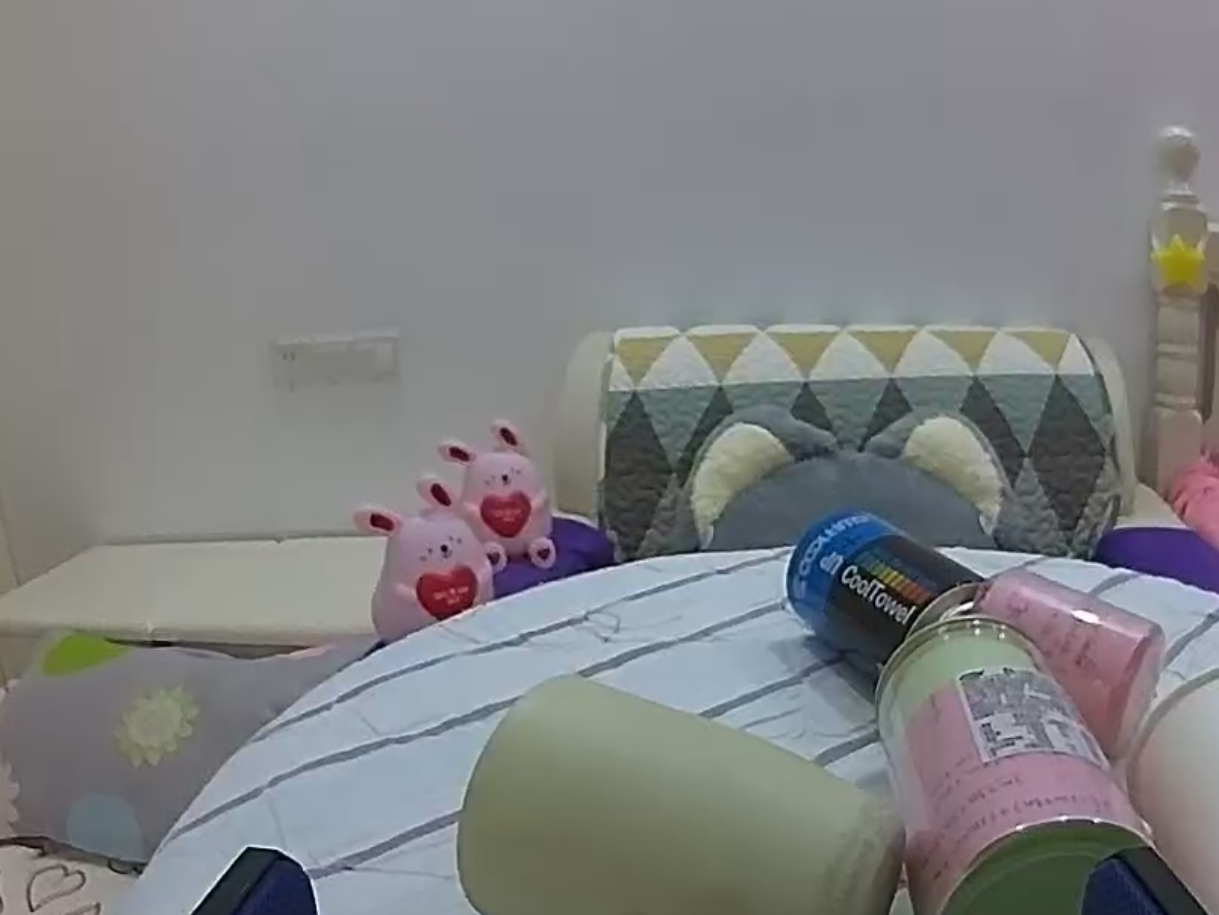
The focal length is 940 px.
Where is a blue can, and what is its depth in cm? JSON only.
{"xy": [871, 576], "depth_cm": 39.6}
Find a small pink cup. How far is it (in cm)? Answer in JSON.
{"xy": [1069, 637], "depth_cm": 32.9}
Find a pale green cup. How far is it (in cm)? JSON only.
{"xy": [674, 865], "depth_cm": 21.5}
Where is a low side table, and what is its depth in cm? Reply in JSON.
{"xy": [182, 588], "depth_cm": 132.0}
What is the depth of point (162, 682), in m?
1.04
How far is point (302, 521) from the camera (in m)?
1.51
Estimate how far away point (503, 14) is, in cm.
116.1
